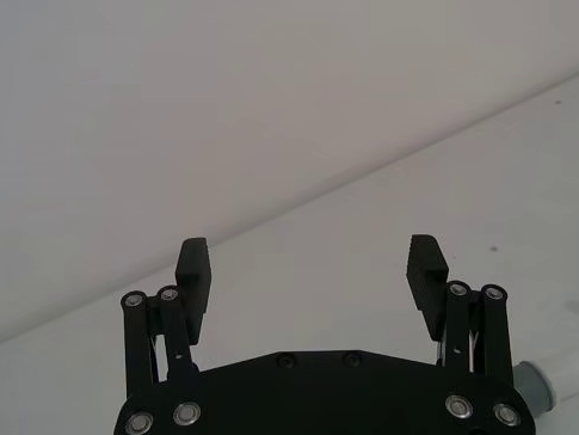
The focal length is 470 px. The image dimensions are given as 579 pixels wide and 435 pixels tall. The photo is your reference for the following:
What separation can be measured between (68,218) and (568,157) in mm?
420

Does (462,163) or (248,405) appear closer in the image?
(248,405)

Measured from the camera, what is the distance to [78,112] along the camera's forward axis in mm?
290

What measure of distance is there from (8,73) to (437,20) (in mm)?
337

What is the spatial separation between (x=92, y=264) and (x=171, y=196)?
7.6cm

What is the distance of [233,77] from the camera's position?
0.328 meters

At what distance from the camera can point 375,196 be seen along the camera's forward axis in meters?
0.399

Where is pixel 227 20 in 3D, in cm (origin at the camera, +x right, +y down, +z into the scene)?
(-4.2, -13.1, 30.8)

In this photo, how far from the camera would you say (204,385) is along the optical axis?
10.5 centimetres

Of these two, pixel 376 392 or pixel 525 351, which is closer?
pixel 376 392

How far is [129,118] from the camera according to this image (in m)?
0.305

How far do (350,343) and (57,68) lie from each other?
9.20 inches

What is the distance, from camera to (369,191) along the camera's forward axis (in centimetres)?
40.8

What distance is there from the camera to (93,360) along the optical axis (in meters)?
0.291

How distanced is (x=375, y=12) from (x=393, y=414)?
34.3cm

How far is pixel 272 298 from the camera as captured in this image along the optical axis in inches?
12.13

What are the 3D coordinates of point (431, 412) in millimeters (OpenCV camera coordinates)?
(29, 40, 97)

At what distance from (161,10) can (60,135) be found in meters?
0.101

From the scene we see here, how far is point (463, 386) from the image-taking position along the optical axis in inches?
4.01

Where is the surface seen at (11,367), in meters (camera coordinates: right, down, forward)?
(-0.172, 0.092, 0.293)

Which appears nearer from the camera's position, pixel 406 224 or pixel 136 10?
pixel 136 10

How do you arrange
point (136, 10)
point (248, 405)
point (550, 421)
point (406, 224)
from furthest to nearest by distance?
point (406, 224) > point (136, 10) > point (550, 421) > point (248, 405)

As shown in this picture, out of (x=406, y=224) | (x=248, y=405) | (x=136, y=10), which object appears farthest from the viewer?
(x=406, y=224)
